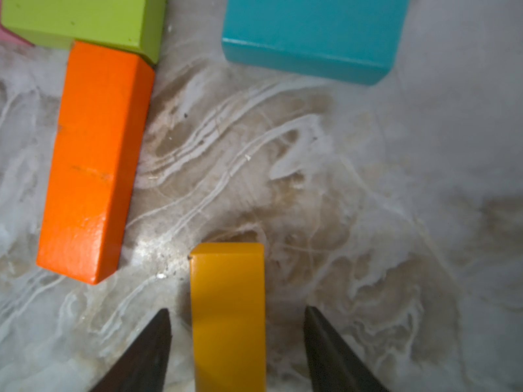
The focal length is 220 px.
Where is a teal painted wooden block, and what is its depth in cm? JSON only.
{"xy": [309, 38], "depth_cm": 7.6}
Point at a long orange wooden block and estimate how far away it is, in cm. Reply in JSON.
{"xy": [96, 159], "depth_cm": 8.7}
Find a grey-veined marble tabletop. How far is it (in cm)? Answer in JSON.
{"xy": [371, 204], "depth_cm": 9.0}
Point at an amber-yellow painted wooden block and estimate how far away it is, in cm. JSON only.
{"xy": [227, 271], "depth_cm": 8.1}
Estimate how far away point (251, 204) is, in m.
0.10
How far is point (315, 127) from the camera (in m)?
0.09
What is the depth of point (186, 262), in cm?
10.1
